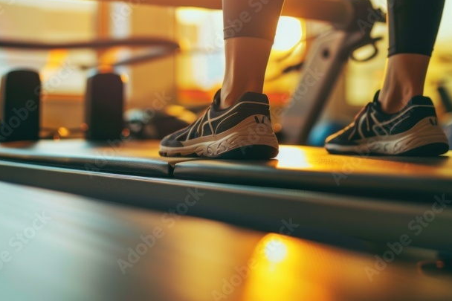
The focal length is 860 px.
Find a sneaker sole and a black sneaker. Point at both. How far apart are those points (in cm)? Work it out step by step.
Sneaker sole: at (400, 143), depth ≈ 135.2 cm
Black sneaker: at (392, 131), depth ≈ 136.4 cm
Offset in the image plane ≈ 1.9 cm
Depth offset = 136.4 − 135.2 = 1.2 cm
Distance = √(offset in the image plane² + depth offset²) = √(1.9² + 1.2²) = 2.2 cm
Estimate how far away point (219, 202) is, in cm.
125.0
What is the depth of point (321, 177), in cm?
117.6
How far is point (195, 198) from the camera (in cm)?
127.7
